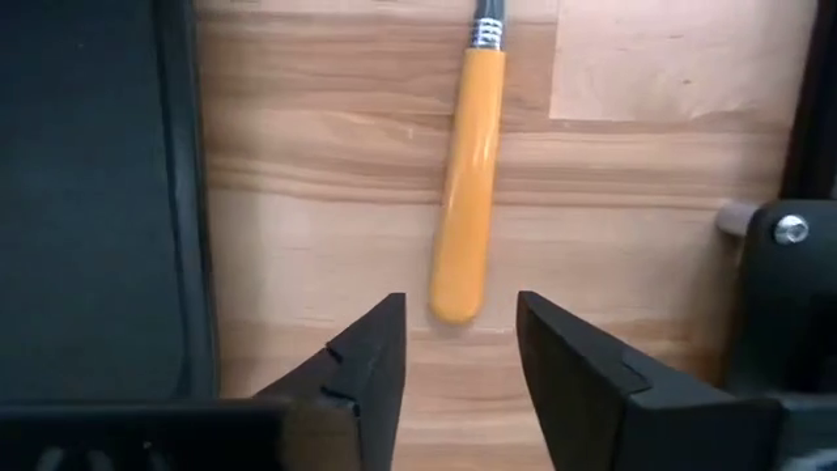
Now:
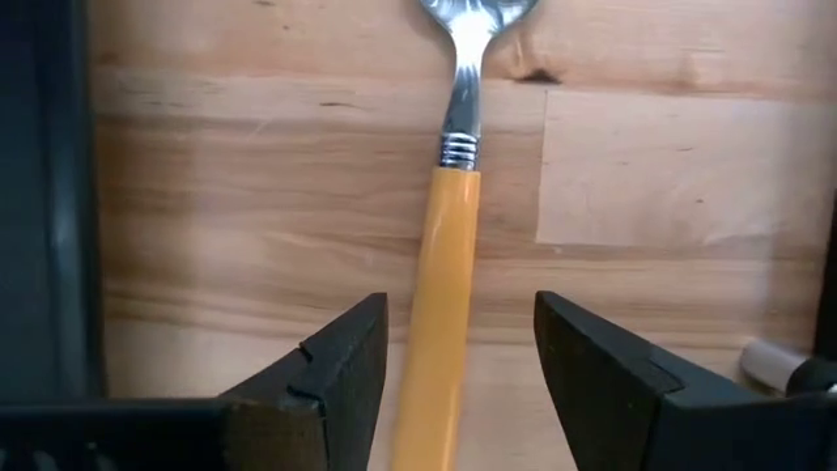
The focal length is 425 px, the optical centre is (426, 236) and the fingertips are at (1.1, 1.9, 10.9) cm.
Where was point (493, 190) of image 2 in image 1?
[514, 73]
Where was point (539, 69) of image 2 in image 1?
out of view
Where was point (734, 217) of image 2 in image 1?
[715, 96]
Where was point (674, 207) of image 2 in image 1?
[665, 87]
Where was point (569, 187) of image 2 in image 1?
[577, 71]
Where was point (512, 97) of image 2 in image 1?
out of view
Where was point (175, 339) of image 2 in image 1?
[259, 205]
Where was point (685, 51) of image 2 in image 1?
out of view
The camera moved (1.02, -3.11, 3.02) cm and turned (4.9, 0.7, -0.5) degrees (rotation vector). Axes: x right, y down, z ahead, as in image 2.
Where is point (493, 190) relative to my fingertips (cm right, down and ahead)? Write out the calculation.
Same point in image 1: (514, 73)
Lens distortion: small
Without the rotation = (514, 73) rotated by (-4.9, -0.7, 0.5) degrees = (507, 115)
Disparity in y = 115 - 190 = -75 px
Pixels from centre = 115 - 236 = -121 px
Depth = (focal length * move down - pixels from centre * move ahead) / disparity = (425 * (-3.11) - (-121) * 3.02) / (-75) = (-1321.75 - (-365.42)) / (-75) = -956.33 / (-75) = 12.8 cm
Right of the camera = (x - centre x) * depth / focal length = (493 - 426) * 12.8 / 425 = 2.0 cm
Down from the camera = (y - centre y) * depth / focal length = (190 - 236) * 12.8 / 425 = -1.4 cm
Offset = (right, down, depth) - fingertips = (2.0, -1.4, 12.8) - (1.1, 1.9, 10.9) = (0.9, -3.3, 1.9) cm
Would closing now pinch that exact spot? no
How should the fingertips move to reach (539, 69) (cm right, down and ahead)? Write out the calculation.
Same point in image 1: out of view, so can't triangulate
Estimated depth: about 12.1 cm
Right of the camera = (x - centre x) * depth / focal length = (539 - 426) * 12.1 / 425 = 3.2 cm
Down from the camera = (y - centre y) * depth / focal length = (69 - 236) * 12.1 / 425 = -4.8 cm
Offset = (right, down, depth) - fingertips = (3.2, -4.8, 12.1) - (1.1, 1.9, 10.9) = (2.1, -6.7, 1.2) cm
Would closing now pinch that exact spot? no
